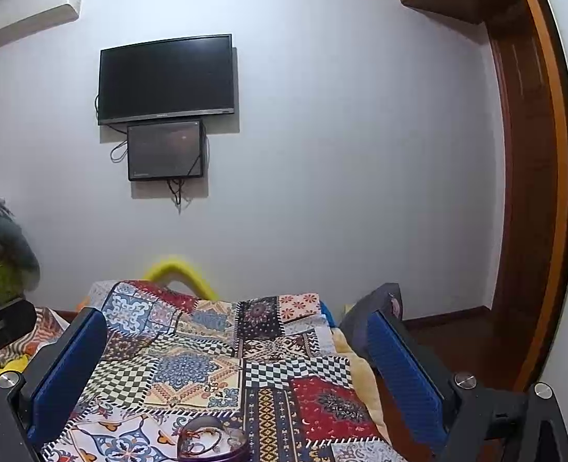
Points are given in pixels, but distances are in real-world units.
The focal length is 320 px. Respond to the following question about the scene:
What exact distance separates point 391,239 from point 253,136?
94.8 cm

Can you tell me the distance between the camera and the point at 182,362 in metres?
0.581

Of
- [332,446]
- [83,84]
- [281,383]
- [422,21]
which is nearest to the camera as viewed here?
[332,446]

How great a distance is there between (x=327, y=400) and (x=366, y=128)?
1465 millimetres

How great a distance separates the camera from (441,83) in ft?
5.442

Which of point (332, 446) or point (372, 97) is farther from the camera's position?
point (372, 97)

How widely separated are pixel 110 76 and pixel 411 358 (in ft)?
5.847

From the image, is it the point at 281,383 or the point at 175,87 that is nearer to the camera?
the point at 281,383

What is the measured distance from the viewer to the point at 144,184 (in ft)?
5.070

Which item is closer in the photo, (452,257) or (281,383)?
(281,383)

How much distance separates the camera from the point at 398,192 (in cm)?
172.4

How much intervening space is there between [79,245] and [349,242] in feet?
4.967

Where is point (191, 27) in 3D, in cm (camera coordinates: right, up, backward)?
(-46.3, 110.7, -143.7)

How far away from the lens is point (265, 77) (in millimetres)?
1536

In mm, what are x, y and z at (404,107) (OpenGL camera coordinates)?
(713, 690, -1652)

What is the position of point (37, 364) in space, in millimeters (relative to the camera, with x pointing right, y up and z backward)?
(-75, -43, -72)

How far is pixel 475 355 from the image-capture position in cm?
154.9

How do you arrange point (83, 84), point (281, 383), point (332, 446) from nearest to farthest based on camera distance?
1. point (332, 446)
2. point (281, 383)
3. point (83, 84)

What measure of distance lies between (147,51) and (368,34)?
48.77 inches

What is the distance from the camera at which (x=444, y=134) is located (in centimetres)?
170.8

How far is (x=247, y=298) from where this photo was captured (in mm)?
1708

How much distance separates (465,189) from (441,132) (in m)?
0.384

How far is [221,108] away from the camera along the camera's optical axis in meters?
1.471
